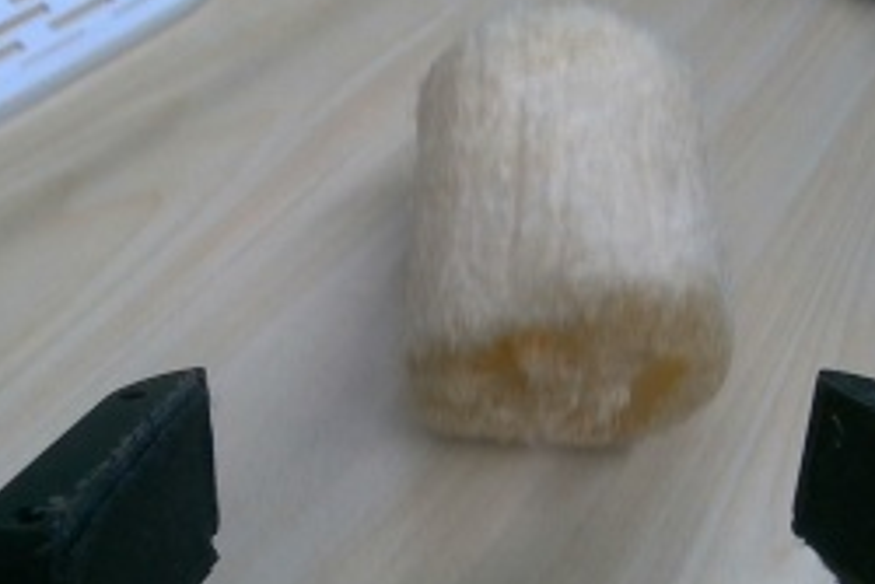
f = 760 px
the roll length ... 0.087 m.
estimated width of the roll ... 0.053 m.
